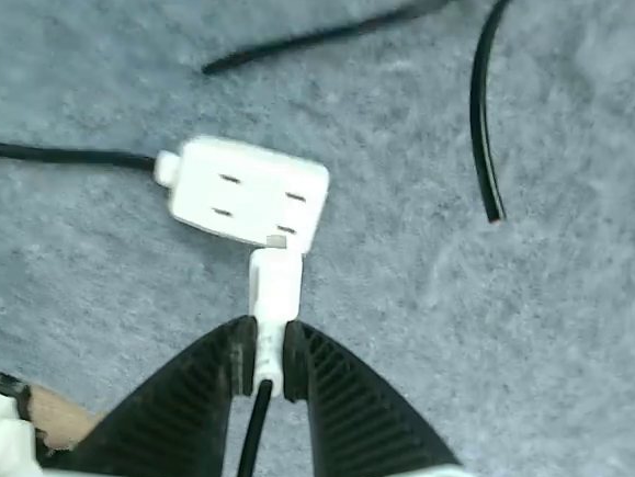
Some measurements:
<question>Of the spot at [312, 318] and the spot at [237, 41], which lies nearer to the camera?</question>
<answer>spot at [237, 41]</answer>
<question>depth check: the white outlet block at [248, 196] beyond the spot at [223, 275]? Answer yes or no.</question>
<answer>No</answer>
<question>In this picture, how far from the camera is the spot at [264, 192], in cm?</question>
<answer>16.5</answer>
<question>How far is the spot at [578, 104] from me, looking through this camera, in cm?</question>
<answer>17.7</answer>
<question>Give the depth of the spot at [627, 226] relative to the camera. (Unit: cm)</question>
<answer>18.9</answer>
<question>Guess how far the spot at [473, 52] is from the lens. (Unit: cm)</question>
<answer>17.4</answer>
